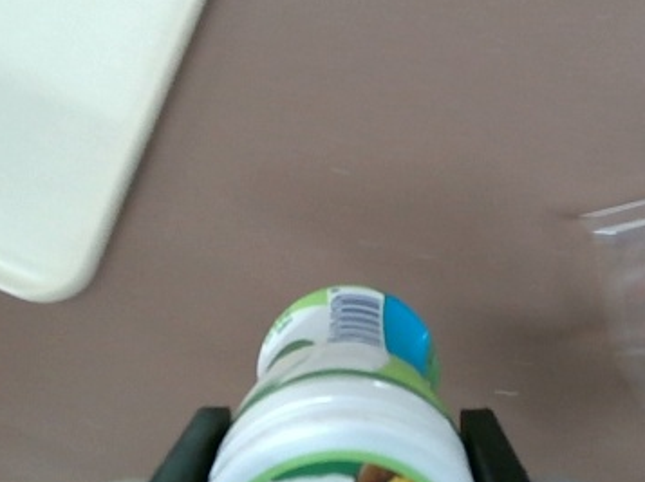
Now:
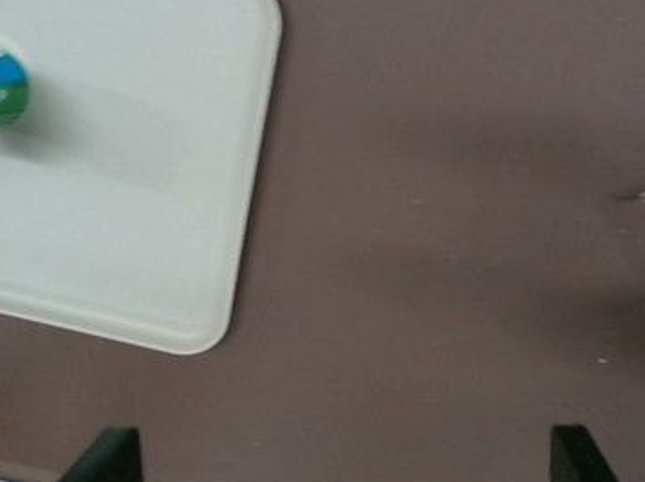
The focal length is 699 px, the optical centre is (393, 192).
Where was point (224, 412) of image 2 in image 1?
[64, 378]
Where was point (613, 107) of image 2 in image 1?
[577, 112]
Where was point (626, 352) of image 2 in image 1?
[534, 387]
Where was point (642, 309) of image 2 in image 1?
[561, 342]
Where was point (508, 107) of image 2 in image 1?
[466, 87]
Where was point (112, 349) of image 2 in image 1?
out of view
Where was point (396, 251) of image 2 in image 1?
[307, 226]
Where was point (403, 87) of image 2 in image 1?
[355, 39]
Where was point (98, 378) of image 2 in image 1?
out of view
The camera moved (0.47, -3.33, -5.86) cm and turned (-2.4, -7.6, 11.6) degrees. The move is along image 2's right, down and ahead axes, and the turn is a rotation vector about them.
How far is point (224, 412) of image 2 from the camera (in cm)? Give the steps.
Match in image 1: (64, 378)
Lens distortion: small
Without the rotation = (64, 378) rotated by (2.4, 7.6, -11.6) degrees = (211, 389)
Shift in y = 389 - 412 = -23 px
Pixels from centre = 389 - 192 = 197 px
Depth = (focal length · move down - pixels from centre · move ahead) / shift = (699 · (-3.33) - 197 · (-5.86)) / (-23) = (-2327.67 - (-1154.42)) / (-23) = -1173.25 / (-23) = 51.0 cm
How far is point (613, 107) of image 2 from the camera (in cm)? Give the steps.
Match in image 1: (577, 112)
Lens distortion: small
Without the rotation = (577, 112) rotated by (2.4, 7.6, -11.6) degrees = (657, 31)
Shift in y = 31 - 107 = -76 px
Pixels from centre = 31 - 192 = -161 px
Depth = (focal length · move down - pixels from centre · move ahead) / shift = (699 · (-3.33) - (-161) · (-5.86)) / (-76) = (-2327.67 - 943.46) / (-76) = -3271.13 / (-76) = 43.0 cm
